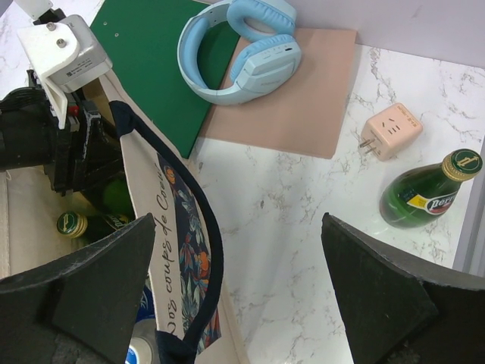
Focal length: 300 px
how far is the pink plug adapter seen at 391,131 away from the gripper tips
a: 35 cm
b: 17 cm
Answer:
a
